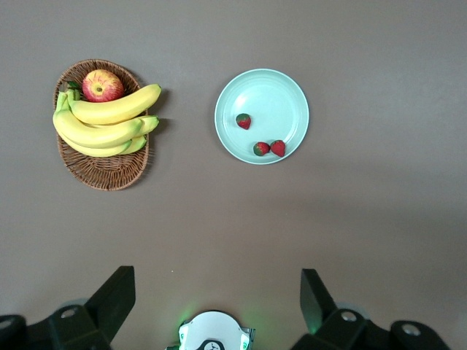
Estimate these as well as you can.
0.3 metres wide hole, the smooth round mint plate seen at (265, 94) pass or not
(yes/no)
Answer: Yes
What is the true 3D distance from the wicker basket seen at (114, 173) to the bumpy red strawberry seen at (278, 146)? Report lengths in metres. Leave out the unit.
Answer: 0.380
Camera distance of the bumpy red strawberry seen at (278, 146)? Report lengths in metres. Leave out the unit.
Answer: 0.603
